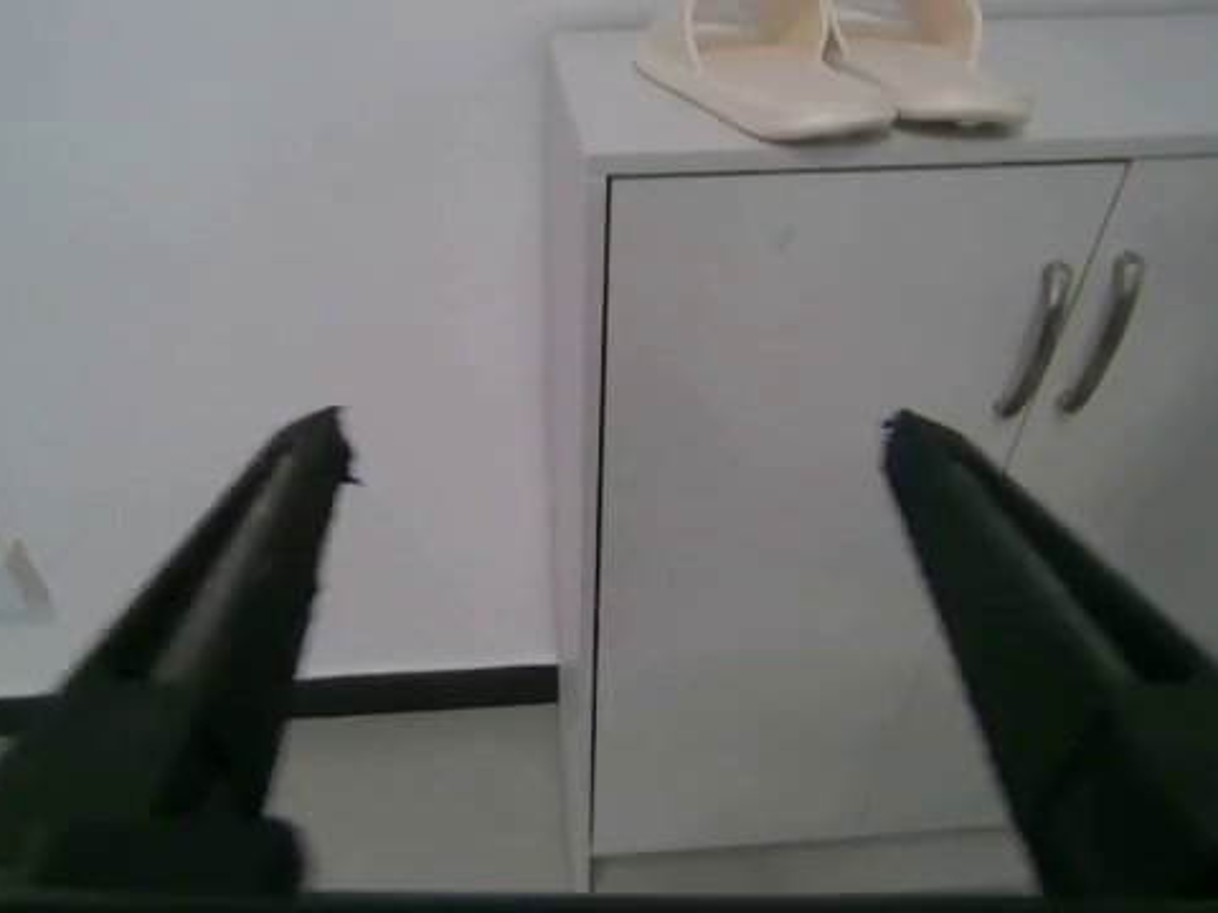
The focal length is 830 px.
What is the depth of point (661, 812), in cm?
63.8
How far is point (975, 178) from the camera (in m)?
0.338
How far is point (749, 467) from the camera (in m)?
0.416
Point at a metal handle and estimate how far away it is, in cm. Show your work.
Position in the image: (1059, 275)
Endpoints: (1010, 417), (1065, 265)
Size in the image = √((1065 − 1010)² + (417 − 265)²) = 162 px
Physical size ≈ 7.6 cm
Depth = focal length × physical size / size in the image = 830 × 7.6 / 162 = 38.9 cm
